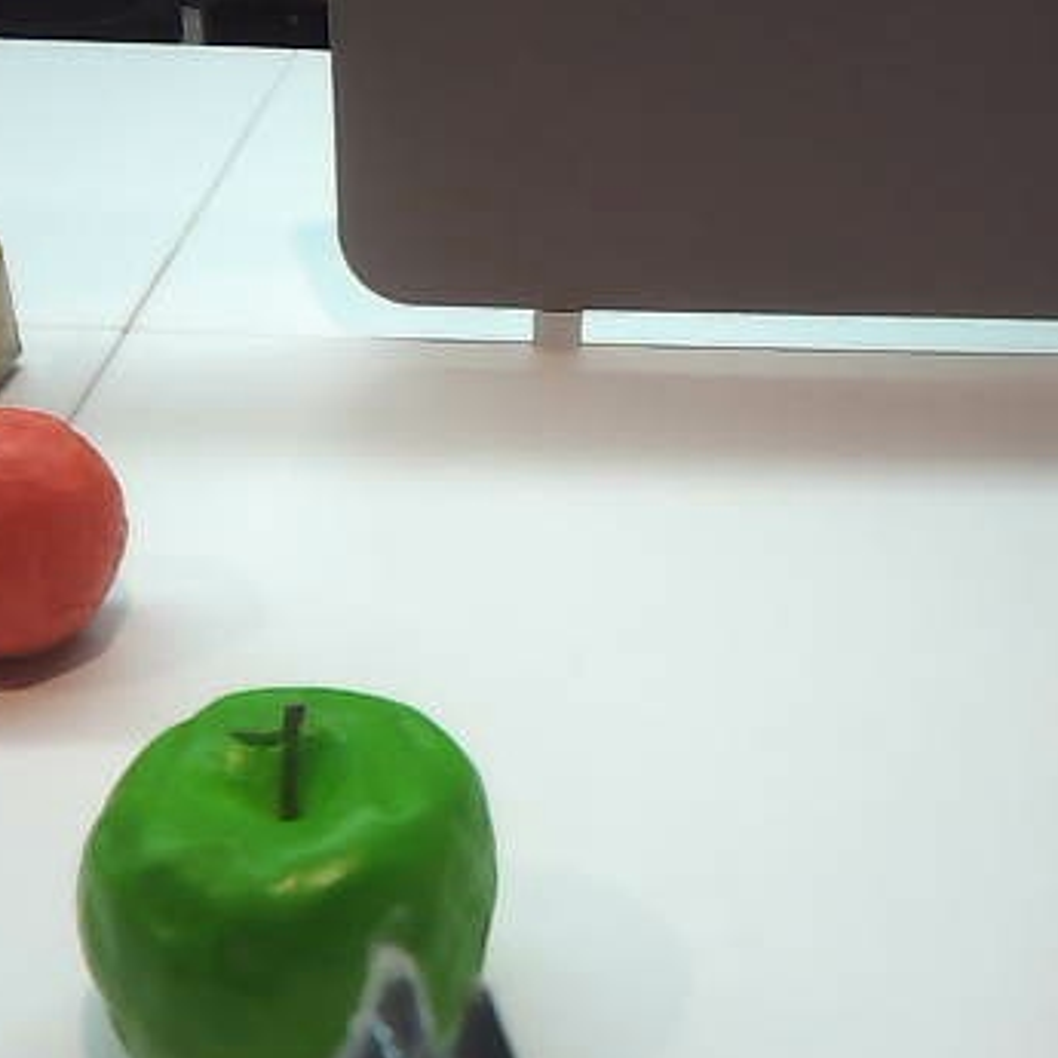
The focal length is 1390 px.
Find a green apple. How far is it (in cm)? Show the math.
Position in the image: (292, 832)
Edges: (101, 991), (481, 784)
Size in the image = √((481 − 101)² + (991 − 784)²) = 433 px
Real size ≈ 7.8 cm
Distance from the camera = focal length × real size / size in the image = 1390 × 7.8 / 433 = 25.0 cm
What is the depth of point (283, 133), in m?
1.03
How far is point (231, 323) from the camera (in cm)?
67.0
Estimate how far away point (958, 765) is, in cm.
38.5
